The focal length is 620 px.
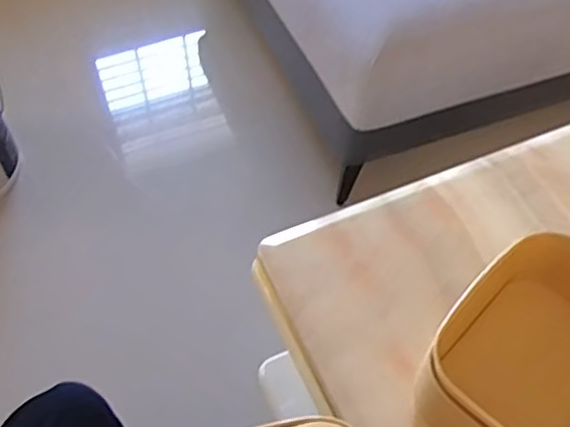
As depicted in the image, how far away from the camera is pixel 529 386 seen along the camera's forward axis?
48.5cm

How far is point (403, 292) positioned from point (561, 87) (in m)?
0.844

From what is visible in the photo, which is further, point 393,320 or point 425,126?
point 425,126

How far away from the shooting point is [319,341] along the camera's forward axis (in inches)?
23.63

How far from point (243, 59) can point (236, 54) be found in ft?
0.089

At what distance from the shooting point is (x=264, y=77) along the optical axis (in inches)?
74.82

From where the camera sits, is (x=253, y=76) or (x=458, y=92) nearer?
(x=458, y=92)

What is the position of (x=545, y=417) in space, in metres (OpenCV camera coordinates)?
(0.189, 0.149, 0.478)

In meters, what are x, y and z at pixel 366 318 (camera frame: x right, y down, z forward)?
(0.078, 0.101, 0.615)

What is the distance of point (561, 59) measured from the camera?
3.349ft

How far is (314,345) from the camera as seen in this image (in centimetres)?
59.9

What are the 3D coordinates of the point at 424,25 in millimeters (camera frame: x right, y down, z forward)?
(193, -263, 892)

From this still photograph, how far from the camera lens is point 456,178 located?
706mm

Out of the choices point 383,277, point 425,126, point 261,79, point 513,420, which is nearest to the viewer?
point 513,420

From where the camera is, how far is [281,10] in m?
1.095

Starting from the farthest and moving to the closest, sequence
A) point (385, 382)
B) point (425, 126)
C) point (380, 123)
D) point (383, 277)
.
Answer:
point (425, 126)
point (380, 123)
point (383, 277)
point (385, 382)

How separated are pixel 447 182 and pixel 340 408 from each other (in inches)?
10.95

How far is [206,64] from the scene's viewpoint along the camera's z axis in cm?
202.8

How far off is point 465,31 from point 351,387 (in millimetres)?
586

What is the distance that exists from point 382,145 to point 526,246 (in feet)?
2.241

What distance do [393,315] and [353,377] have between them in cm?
7.5

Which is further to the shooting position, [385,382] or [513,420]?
[385,382]

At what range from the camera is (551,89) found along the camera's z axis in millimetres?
1278
